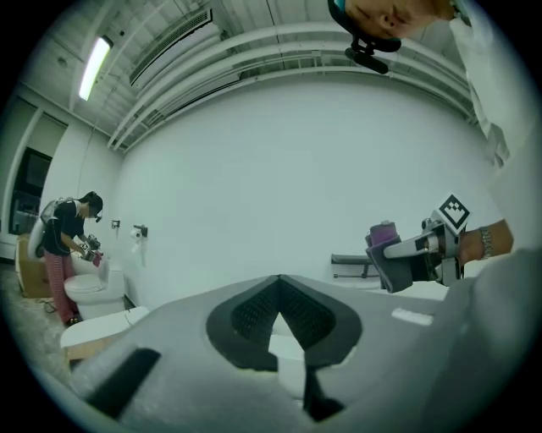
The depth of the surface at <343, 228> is 0.595 m.
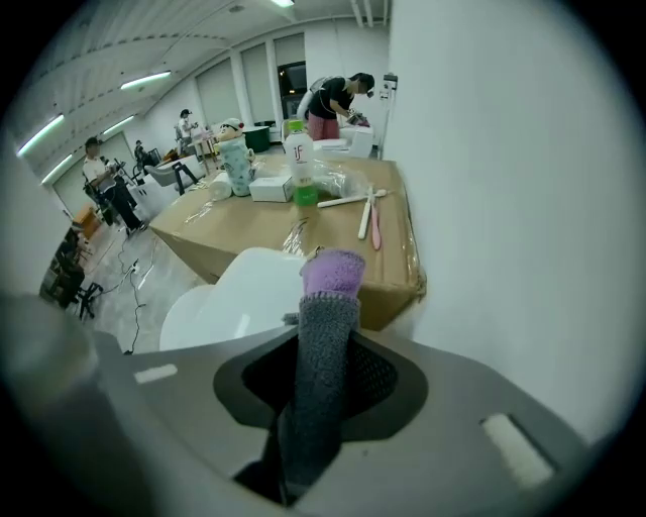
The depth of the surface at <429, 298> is 0.185 m.
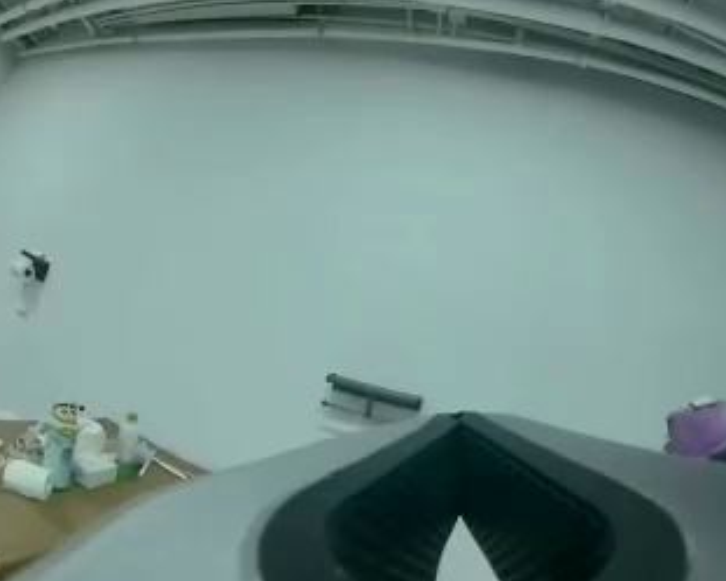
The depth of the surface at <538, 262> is 1.127 m.
